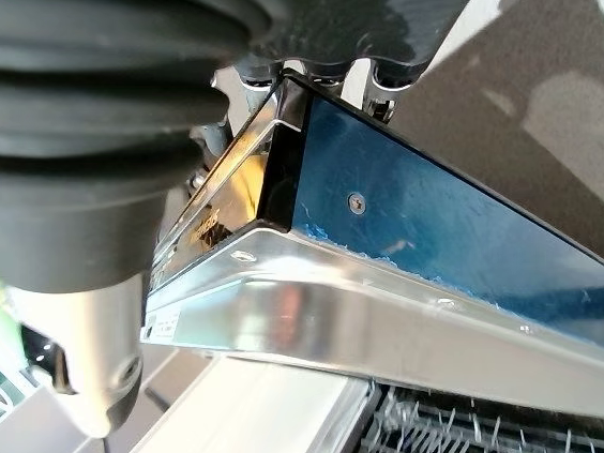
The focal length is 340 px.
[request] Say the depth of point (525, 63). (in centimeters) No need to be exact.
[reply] 45
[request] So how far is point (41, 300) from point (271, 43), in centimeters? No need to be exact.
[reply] 7
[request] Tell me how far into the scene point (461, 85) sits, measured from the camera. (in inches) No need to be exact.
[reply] 20
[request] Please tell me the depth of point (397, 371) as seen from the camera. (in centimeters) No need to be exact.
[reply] 14
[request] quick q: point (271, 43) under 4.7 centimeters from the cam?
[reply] No.
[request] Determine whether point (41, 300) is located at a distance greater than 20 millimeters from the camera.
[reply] Yes.
